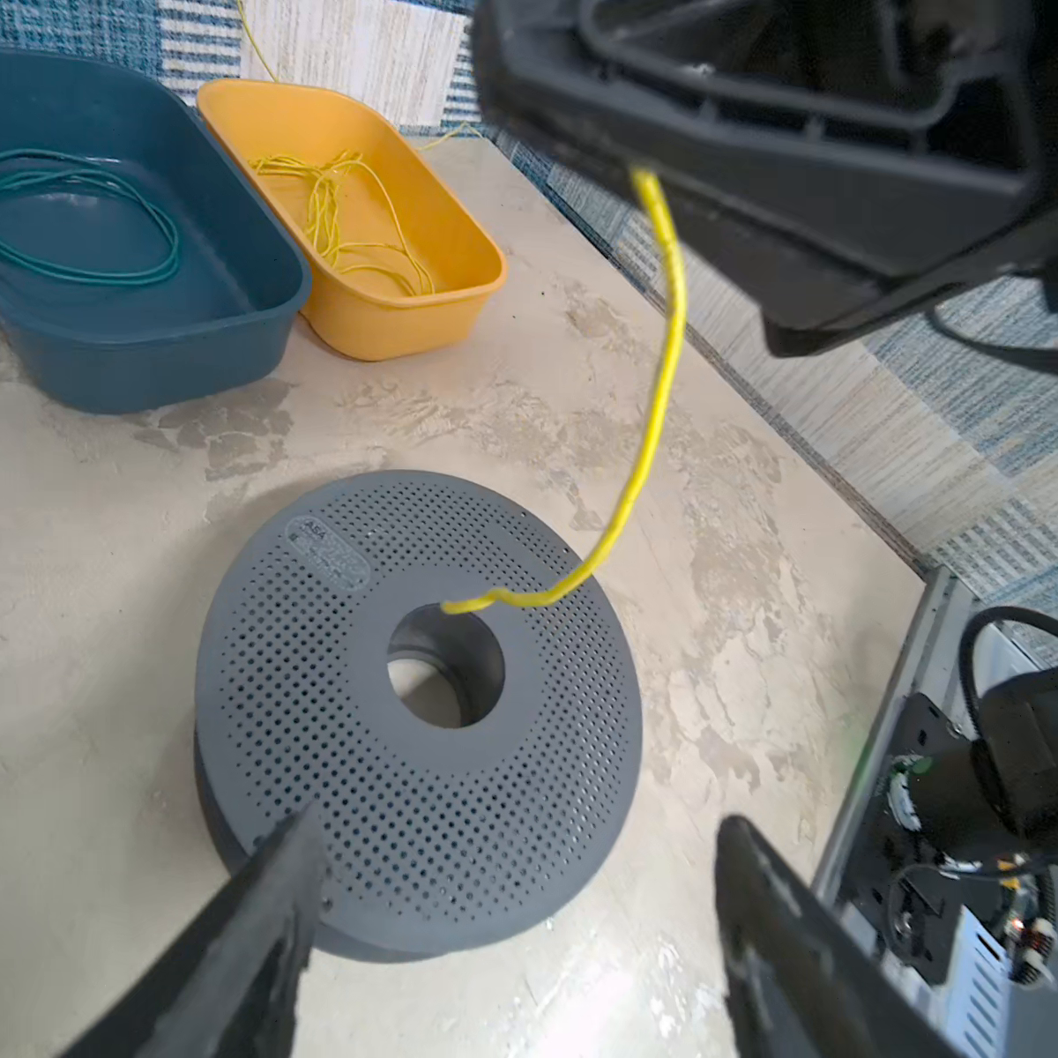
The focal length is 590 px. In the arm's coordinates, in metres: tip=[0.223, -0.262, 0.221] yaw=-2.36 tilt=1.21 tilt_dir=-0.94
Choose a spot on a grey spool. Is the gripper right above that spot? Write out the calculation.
Grey spool: at (473, 821)
Spot straight below the gripper: (316, 984)
Error right in the image ≈ 0.041 m
Error up in the image ≈ 0.044 m
Image right, in the arm's axes = (cos(yaw), sin(yaw)) = (cos(-2.36), sin(-2.36)) = (-0.710, -0.704)
Image up, in the arm's axes = (-sin(yaw), cos(yaw)) = (0.704, -0.710)
Move = error right * image right + error up * image up = 0.041 * (-0.710, -0.704) + 0.044 * (0.704, -0.710) = (0.002, -0.060) m
New position = tip + move = (0.223, -0.262) + (0.002, -0.060) = (0.225, -0.322) m
Distance to move = sqrt(0.002^2 + (-0.060)^2) = 0.060 m
Lined up (within 0.02 m)? 0.060 >= 0.02, so no
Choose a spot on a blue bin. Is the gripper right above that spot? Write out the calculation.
Blue bin: at (114, 346)
Spot straight below the gripper: (316, 984)
Error right in the image ≈ -0.154 m
Error up in the image ≈ 0.223 m
Image right, in the arm's axes = (cos(yaw), sin(yaw)) = (cos(-2.36), sin(-2.36)) = (-0.710, -0.704)
Image up, in the arm's axes = (-sin(yaw), cos(yaw)) = (0.704, -0.710)
Move = error right * image right + error up * image up = -0.154 * (-0.710, -0.704) + 0.223 * (0.704, -0.710) = (0.266, -0.050) m
New position = tip + move = (0.223, -0.262) + (0.266, -0.050) = (0.489, -0.312) m
Distance to move = sqrt(0.266^2 + (-0.050)^2) = 0.271 m
Lined up (within 0.02 m)? 0.271 >= 0.02, so no
